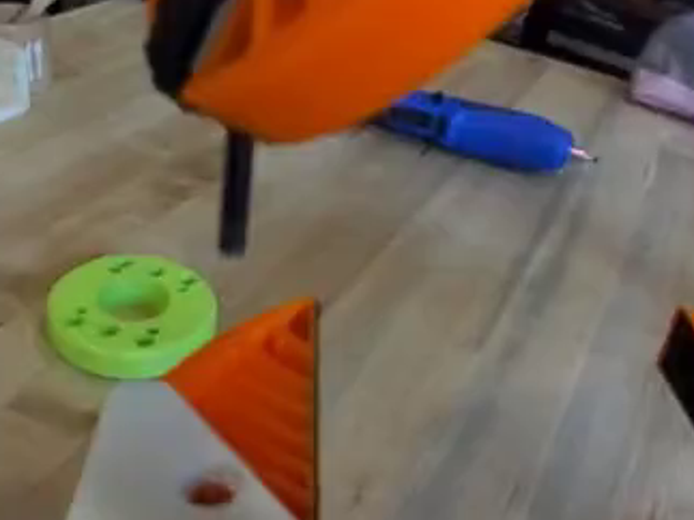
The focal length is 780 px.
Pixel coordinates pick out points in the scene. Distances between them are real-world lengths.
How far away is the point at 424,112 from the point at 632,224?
194mm

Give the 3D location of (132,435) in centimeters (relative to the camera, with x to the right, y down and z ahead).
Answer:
(-3.4, 2.8, 12.0)

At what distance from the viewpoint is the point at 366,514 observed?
357 millimetres

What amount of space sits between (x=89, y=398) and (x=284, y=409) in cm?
28.4

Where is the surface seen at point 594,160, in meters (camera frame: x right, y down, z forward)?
(0.227, -0.091, 0.739)

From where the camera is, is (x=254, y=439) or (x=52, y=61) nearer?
(x=254, y=439)

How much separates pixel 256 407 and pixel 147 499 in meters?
0.028

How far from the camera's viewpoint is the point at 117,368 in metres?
0.391

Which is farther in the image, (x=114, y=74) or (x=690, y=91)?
(x=690, y=91)

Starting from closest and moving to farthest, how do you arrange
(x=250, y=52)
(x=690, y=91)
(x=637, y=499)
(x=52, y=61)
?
(x=250, y=52) < (x=637, y=499) < (x=52, y=61) < (x=690, y=91)

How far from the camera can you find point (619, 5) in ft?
6.370

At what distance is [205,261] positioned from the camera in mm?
502

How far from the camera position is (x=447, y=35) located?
107 millimetres

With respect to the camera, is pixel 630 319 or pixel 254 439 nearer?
pixel 254 439

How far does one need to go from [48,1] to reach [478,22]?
24.90 inches

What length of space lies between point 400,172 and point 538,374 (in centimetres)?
24.4

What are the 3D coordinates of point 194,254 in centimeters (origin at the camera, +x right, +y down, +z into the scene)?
(-9.9, -0.3, 50.5)

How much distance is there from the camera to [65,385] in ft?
1.276

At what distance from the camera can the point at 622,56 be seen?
199.2 centimetres

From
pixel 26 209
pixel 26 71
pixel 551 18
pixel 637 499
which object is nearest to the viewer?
pixel 637 499

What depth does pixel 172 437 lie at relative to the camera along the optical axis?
0.394ft

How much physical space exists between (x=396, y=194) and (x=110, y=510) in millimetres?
525

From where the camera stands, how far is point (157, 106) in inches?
26.83
